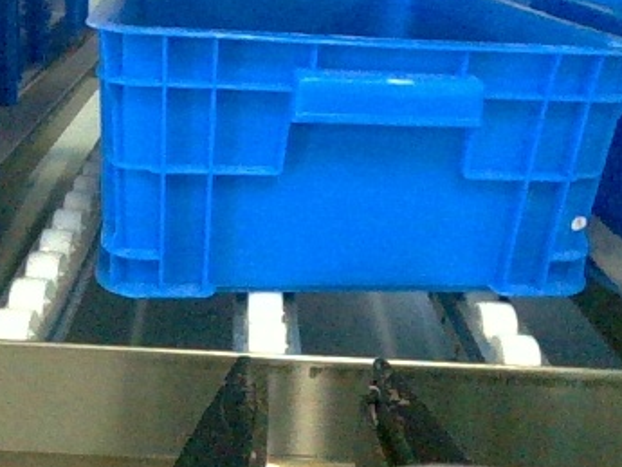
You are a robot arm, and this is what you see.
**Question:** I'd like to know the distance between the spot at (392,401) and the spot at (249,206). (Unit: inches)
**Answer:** Approximately 13 inches.

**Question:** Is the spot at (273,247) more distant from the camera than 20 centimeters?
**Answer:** Yes.

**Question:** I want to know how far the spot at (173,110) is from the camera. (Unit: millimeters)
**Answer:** Approximately 379 millimeters.

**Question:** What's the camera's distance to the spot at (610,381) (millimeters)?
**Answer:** Approximately 424 millimeters.

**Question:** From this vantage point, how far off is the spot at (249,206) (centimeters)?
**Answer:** Approximately 42 centimeters.

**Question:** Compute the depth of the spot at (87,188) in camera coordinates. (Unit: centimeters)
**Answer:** Approximately 64 centimeters.

